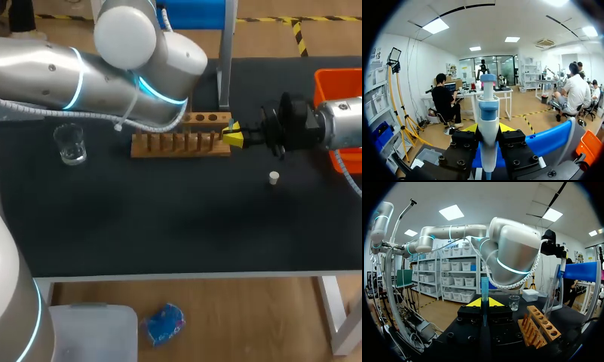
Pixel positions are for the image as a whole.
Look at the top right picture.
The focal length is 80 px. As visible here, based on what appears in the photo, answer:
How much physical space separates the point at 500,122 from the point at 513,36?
3184 mm

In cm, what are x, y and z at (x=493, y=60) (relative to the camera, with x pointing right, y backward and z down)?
(42.6, -532.9, -235.0)

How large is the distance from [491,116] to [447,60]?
450.4 centimetres

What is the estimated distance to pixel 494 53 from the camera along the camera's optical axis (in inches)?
201.90

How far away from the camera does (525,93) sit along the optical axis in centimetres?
371.7

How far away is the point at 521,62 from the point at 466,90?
146.71 inches

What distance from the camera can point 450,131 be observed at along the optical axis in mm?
1475

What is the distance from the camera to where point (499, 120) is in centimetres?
182.9

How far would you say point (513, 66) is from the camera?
5379 millimetres

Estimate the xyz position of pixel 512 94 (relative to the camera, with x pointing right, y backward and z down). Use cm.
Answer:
(119.1, -377.9, 0.1)

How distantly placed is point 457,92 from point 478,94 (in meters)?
0.490

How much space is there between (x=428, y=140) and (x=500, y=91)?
1931 mm

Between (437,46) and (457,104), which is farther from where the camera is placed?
(437,46)

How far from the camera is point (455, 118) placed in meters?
1.635

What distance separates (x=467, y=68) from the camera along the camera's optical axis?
212.55 inches

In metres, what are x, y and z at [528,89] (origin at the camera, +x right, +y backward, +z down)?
(2.299, -4.074, -0.253)

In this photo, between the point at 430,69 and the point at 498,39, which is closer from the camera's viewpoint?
the point at 430,69

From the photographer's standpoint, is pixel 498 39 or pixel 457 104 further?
pixel 498 39

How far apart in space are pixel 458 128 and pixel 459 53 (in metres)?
4.600

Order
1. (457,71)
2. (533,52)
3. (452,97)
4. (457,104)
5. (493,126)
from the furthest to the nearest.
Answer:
1. (457,71)
2. (533,52)
3. (457,104)
4. (452,97)
5. (493,126)

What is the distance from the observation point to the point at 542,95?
2324 mm

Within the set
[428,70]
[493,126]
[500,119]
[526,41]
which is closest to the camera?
[493,126]

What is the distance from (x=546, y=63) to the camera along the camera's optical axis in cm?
393.3
